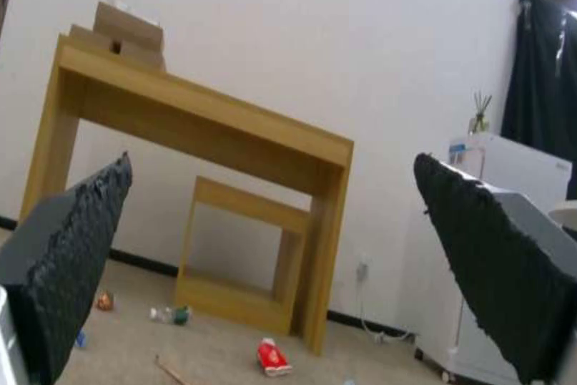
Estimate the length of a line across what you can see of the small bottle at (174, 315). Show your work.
Actual size ≈ 15.9 cm
Opposite edges: (149, 315), (190, 315)
Size in the image = 190 - 149 = 41 px
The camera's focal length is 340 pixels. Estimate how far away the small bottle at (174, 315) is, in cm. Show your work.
Depth = focal length * actual size / size in the image = 340 * 15.9 / 41 = 131.9 cm
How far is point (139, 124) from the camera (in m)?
1.737
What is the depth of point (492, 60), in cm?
242.5
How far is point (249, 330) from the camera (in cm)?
157.9
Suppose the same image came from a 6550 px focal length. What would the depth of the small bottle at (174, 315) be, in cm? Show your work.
Depth = focal length * actual size / size in the image = 6550 * 15.9 / 41 = 2540.1 cm
